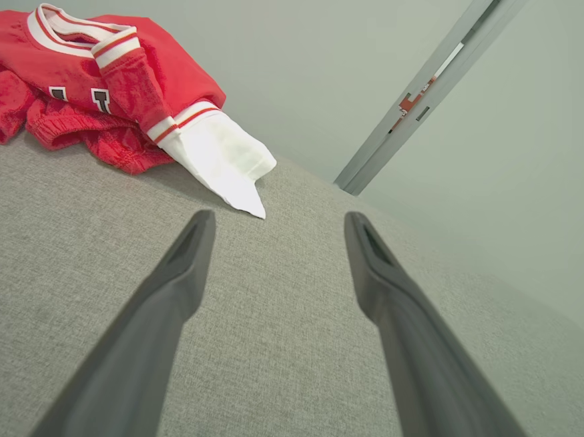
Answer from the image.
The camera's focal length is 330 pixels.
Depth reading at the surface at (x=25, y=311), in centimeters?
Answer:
16.4 cm
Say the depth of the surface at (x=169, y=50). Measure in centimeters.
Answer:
29.9 cm
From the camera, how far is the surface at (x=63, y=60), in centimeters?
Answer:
23.5 cm
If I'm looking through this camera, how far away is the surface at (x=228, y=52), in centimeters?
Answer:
64.8 cm
